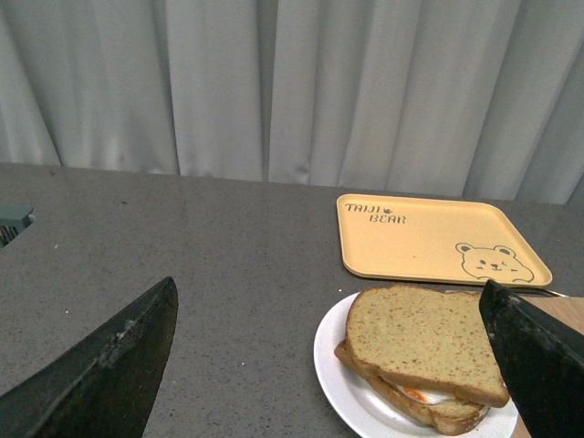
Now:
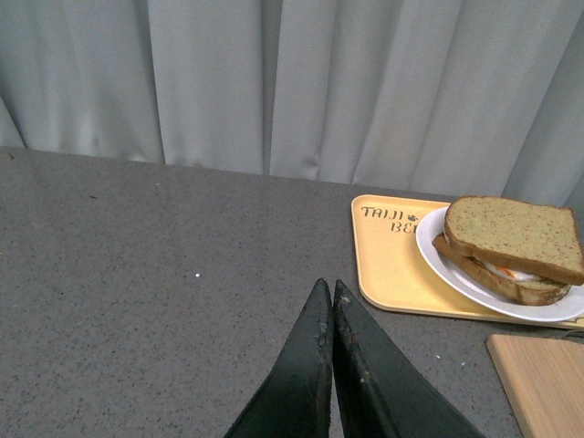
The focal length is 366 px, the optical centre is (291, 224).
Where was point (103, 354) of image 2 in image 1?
hidden
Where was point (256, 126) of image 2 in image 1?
[257, 141]
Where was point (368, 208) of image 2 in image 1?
[350, 204]
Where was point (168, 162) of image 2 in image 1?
[183, 174]
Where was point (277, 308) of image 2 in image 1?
[279, 278]
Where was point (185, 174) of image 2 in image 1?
[198, 183]
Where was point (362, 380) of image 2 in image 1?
on the gripper
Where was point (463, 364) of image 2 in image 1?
hidden
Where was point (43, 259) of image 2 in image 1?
[91, 249]
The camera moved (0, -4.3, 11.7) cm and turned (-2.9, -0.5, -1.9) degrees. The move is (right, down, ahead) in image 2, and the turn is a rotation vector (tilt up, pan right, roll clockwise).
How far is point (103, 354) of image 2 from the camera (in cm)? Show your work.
Match in image 1: hidden, so can't triangulate
Depth ≈ 33.9 cm
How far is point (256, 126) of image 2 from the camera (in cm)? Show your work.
Match in image 1: (257, 141)
Lens distortion: small
Without the rotation = (257, 141) rotated by (2.9, 0.5, 1.9) degrees = (263, 120)
Parallax in x = 263 - 256 = 7 px, too small to triangulate
Depth ≈ 58.3 cm
